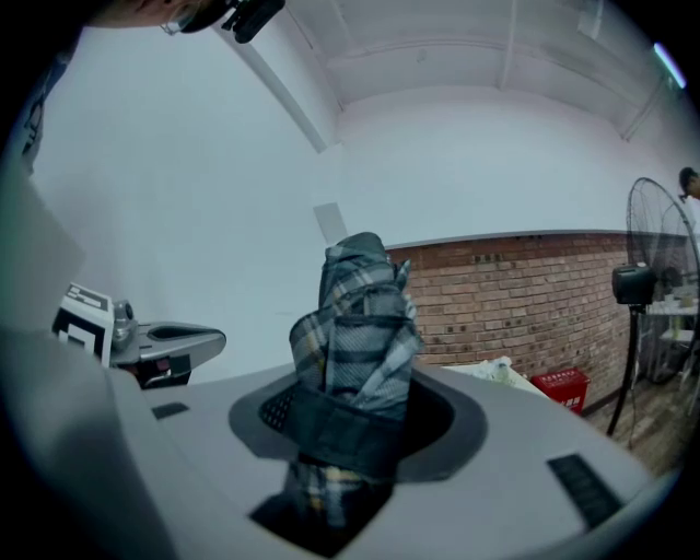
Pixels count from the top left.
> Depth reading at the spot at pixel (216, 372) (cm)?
About 35.0 cm.
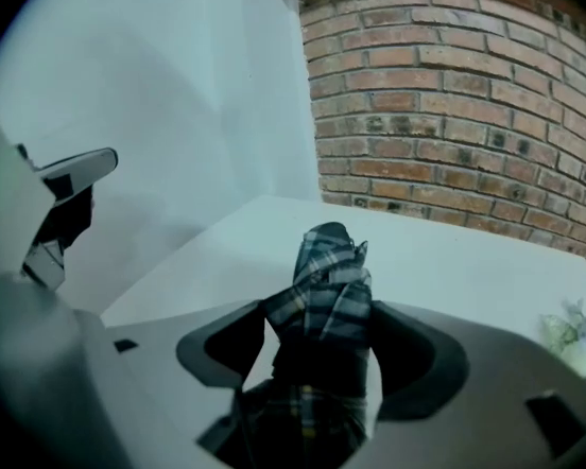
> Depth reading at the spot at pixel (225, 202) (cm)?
About 42.8 cm.
